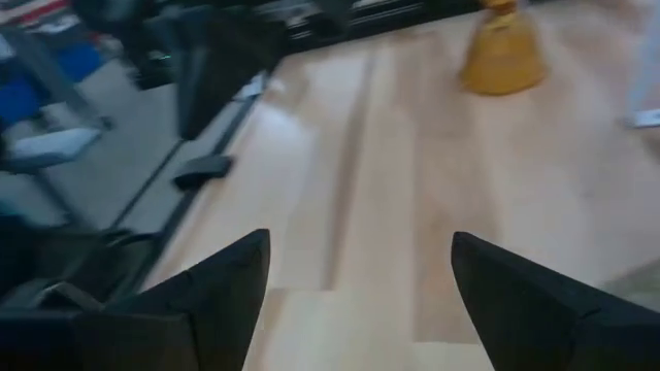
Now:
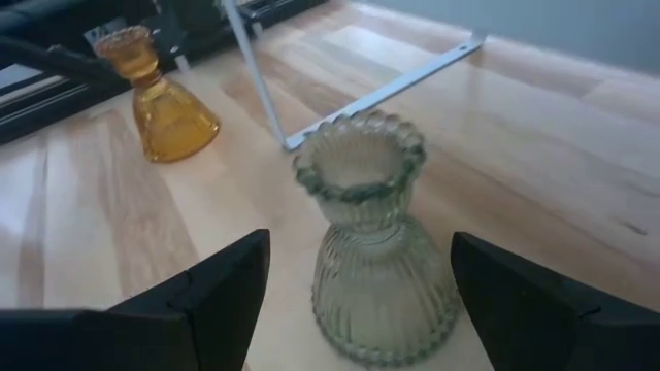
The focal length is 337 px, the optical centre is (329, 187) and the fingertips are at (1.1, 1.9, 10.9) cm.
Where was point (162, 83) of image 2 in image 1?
[514, 14]
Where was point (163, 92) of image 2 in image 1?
[510, 23]
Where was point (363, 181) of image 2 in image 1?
out of view
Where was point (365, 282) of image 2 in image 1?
out of view
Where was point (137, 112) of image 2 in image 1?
[474, 37]
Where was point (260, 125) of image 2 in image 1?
[597, 87]
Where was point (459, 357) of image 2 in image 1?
out of view
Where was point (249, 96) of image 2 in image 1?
[592, 52]
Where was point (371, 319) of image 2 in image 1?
out of view
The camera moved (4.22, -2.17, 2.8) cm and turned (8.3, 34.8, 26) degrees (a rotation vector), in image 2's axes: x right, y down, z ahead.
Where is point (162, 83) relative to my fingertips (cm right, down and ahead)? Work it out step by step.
Match in image 1: (514, 14)
Lens distortion: small
Without the rotation = (514, 14) rotated by (-8.3, -34.8, -26) degrees = (225, 69)
Shift in x = 225 - 162 = 63 px
Pixels from centre = 225 - 329 = -104 px
Depth = (focal length · move right - pixels from centre · move ahead) / shift = (337 · 4.22 - (-104) · 2.8) / 63 = (1422.14 - (-291.2)) / 63 = 1713.34 / 63 = 27.2 cm
Right of the camera ≈ -13.7 cm
Down from the camera ≈ -8.4 cm
Offset = (right, down, depth) - fingertips = (-13.7, -8.4, 27.2) - (1.1, 1.9, 10.9) = (-14.8, -10.3, 16.3) cm
Between the fingers? no
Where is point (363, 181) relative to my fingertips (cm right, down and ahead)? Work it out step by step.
Match in image 1: out of view, so can't triangulate
Estimated depth ≈ 12.3 cm
Right of the camera = (x - centre x) · depth / focal length = (363 - 329) · 12.3 / 337 = 1.2 cm
Down from the camera = (y - centre y) · depth / focal length = (181 - 187) · 12.3 / 337 = -0.2 cm
Offset = (right, down, depth) - fingertips = (1.2, -0.2, 12.3) - (1.1, 1.9, 10.9) = (0.1, -2.1, 1.4) cm
Between the fingers? no
